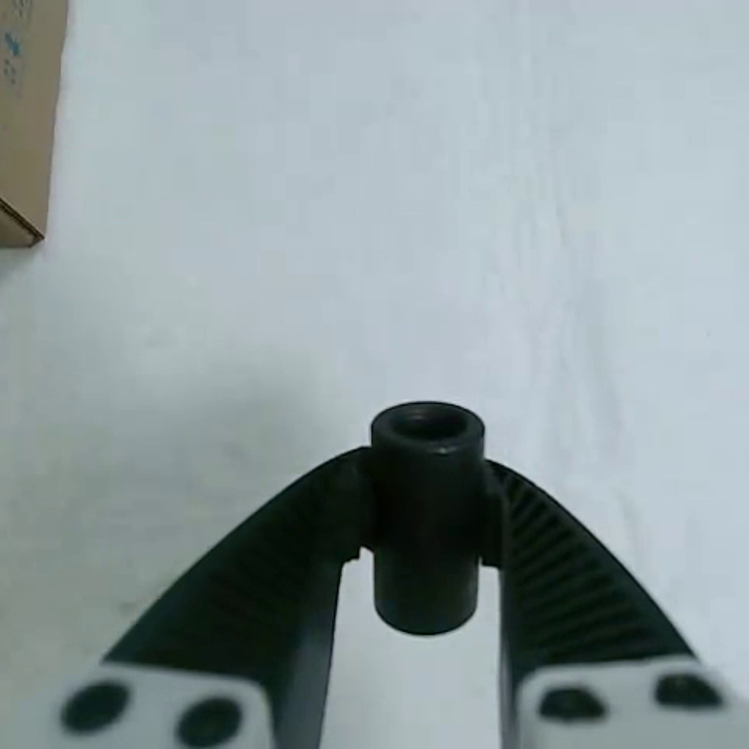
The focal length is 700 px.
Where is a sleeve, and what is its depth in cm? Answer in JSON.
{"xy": [429, 537], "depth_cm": 12.5}
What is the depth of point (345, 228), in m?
0.212
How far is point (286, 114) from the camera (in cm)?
22.3
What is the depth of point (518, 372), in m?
0.200
